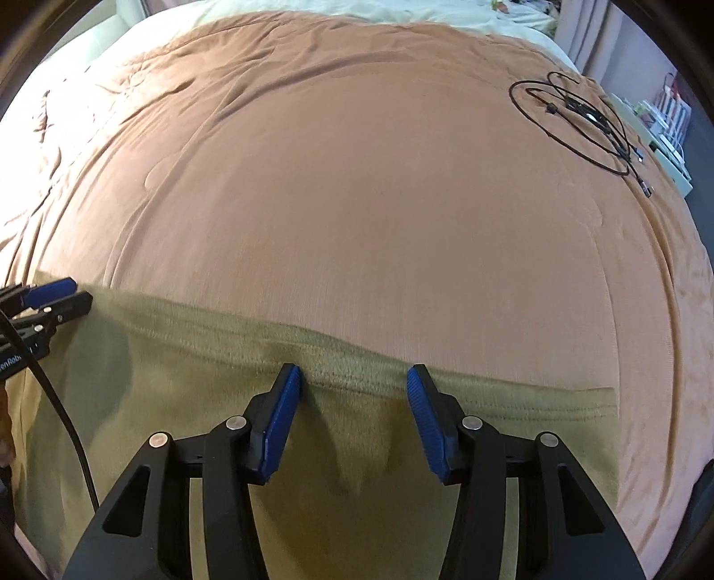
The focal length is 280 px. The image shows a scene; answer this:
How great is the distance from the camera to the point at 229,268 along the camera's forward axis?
146 millimetres

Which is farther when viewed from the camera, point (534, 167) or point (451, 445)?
point (534, 167)

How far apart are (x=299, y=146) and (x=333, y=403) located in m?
0.166

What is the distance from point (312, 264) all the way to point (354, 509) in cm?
12.2

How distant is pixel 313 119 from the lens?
190 millimetres

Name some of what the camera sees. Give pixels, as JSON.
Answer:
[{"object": "cluttered shelf", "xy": [664, 130]}, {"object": "coiled black cable", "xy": [575, 120]}]

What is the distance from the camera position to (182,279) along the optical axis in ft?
0.472

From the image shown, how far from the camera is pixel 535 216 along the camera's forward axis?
150 mm

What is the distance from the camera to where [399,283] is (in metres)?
0.137

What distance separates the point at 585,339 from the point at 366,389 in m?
0.126

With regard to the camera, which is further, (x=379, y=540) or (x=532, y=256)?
(x=532, y=256)

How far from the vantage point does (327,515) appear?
0.105m

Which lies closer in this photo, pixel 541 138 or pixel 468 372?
pixel 468 372

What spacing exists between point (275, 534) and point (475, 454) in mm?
108

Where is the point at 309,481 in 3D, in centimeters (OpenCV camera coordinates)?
(-2.0, 8.4, 11.2)

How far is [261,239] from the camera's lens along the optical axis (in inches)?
5.95

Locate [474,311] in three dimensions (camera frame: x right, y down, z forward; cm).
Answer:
(5.8, 0.6, 12.9)

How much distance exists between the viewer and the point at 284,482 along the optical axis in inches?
4.44
